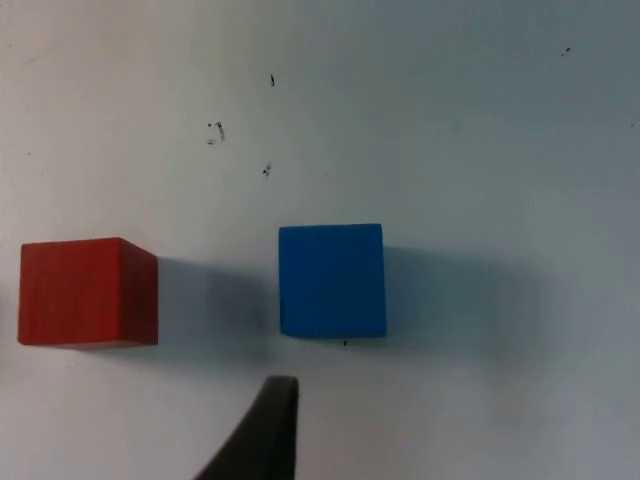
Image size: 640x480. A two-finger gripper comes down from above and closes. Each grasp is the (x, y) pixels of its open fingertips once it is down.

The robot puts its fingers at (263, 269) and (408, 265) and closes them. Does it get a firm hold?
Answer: Yes

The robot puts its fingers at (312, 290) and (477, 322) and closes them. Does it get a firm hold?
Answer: No

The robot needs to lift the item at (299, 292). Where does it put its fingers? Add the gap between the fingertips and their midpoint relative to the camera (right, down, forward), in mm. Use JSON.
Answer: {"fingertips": [[266, 290], [406, 285]], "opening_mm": 72, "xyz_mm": [8, 16, 311]}

